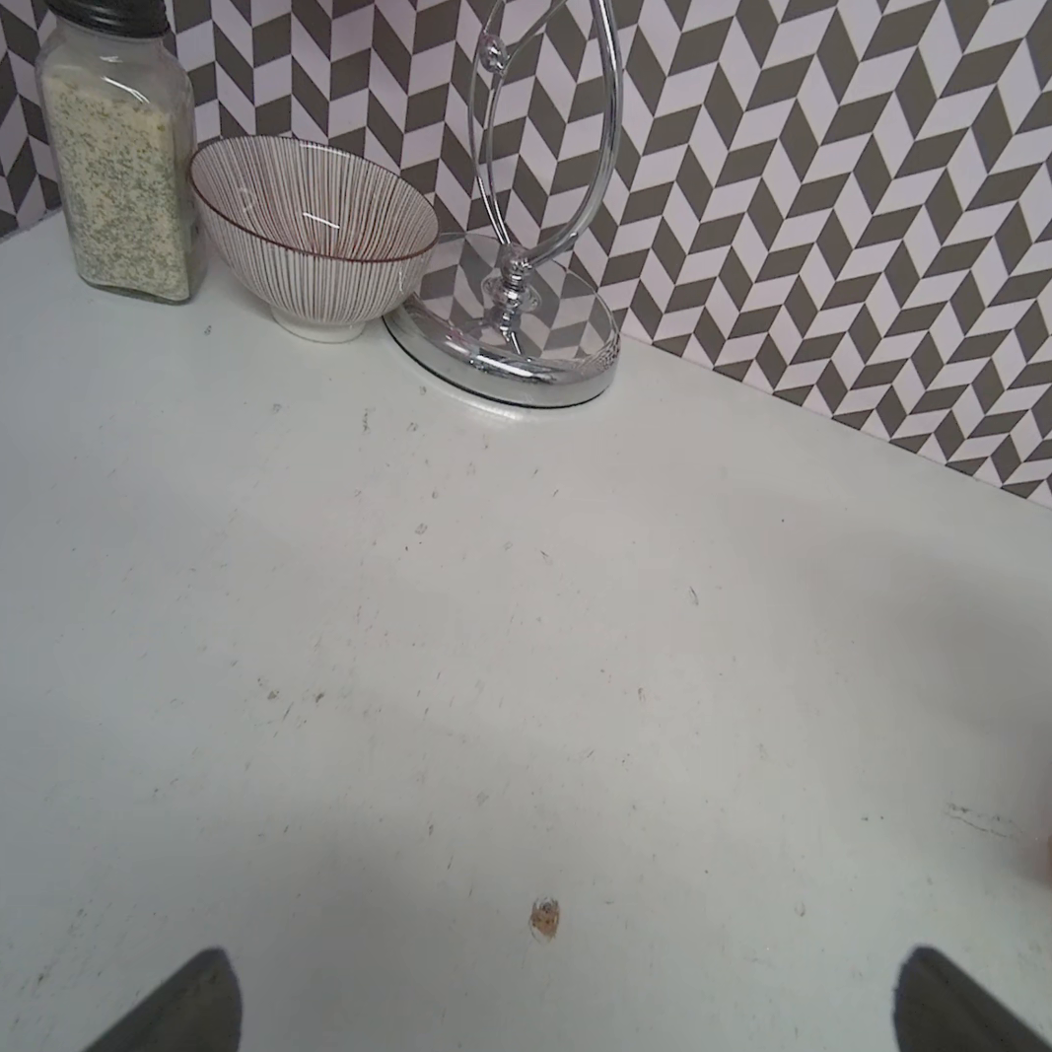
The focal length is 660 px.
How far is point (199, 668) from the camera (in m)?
0.226
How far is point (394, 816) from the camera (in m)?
0.215
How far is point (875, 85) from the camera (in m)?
0.376
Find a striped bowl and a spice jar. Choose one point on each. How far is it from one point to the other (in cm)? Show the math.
Striped bowl: pixel (318, 227), depth ≈ 37.4 cm
Spice jar: pixel (115, 88), depth ≈ 27.1 cm
Offset in the image plane ≈ 4.8 cm
Depth offset = 37.4 - 27.1 = 10.3 cm
Straight-line distance = √(offset in the image plane² + depth offset²) = √(4.8² + 10.3²) = 11.4 cm
